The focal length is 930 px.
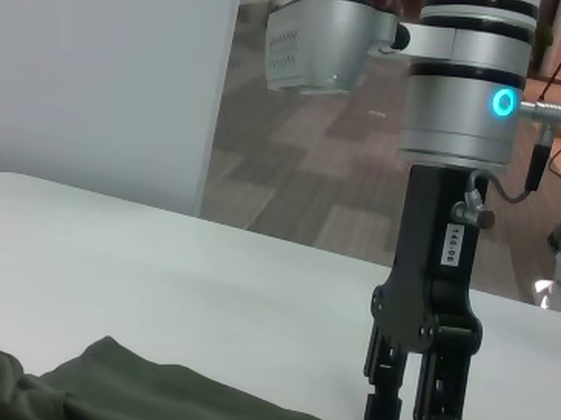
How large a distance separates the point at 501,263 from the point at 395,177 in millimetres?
929

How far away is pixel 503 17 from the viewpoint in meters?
0.42

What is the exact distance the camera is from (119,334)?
588 mm

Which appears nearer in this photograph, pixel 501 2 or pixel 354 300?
pixel 501 2

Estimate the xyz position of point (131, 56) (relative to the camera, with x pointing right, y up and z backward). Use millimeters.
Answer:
(-137, 142, -856)

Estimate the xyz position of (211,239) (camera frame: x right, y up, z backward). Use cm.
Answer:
(-5.9, -2.5, -79.5)

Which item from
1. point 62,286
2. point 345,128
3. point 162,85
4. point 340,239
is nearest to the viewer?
point 62,286

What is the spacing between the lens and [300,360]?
606 millimetres

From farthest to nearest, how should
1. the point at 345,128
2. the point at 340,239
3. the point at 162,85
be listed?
the point at 345,128 > the point at 340,239 > the point at 162,85

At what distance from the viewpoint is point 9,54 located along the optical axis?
0.87 meters

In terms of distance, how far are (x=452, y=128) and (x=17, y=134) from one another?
1.871 feet

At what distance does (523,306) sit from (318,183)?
2.85 metres

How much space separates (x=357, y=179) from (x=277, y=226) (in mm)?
836

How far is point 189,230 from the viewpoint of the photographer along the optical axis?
80.6 centimetres

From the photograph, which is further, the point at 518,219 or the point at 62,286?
the point at 518,219

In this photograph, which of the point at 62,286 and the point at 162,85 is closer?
the point at 62,286

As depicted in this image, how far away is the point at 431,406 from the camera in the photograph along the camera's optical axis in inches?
17.93

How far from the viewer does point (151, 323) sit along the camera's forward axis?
2.011 ft

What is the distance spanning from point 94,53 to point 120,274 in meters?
0.27

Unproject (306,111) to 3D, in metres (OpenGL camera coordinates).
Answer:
(0.134, 0.511, -4.889)

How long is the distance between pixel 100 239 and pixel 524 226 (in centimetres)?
304.1

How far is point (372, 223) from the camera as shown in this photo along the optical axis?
10.803ft

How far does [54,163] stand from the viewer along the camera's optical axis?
2.944ft
